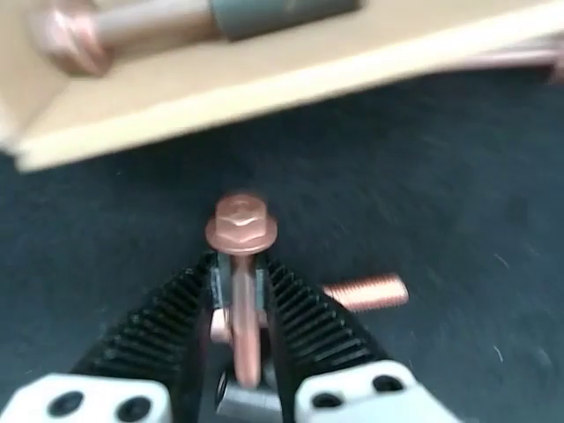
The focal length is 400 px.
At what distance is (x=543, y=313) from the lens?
0.165m

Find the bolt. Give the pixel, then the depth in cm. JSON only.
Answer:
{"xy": [240, 225], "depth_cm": 11.4}

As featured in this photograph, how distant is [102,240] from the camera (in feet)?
0.504

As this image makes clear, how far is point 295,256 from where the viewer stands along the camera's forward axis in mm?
155

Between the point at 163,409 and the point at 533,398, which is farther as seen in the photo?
the point at 533,398

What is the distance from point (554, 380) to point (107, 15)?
227mm

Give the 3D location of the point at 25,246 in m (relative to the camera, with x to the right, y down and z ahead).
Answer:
(-0.095, 0.016, 0.155)

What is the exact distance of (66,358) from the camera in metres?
0.182

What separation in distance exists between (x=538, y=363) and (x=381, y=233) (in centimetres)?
10.3

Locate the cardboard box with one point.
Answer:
[265, 88]

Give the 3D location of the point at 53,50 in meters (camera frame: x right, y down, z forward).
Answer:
(-0.050, -0.035, 0.092)

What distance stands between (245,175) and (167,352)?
2.72 inches

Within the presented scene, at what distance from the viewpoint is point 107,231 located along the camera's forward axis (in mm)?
152

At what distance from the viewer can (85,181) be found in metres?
0.143

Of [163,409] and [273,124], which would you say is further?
[273,124]

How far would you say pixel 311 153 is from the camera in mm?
136

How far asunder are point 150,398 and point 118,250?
93 mm

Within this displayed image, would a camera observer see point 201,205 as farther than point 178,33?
Yes

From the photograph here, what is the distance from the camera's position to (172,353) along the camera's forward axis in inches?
3.47
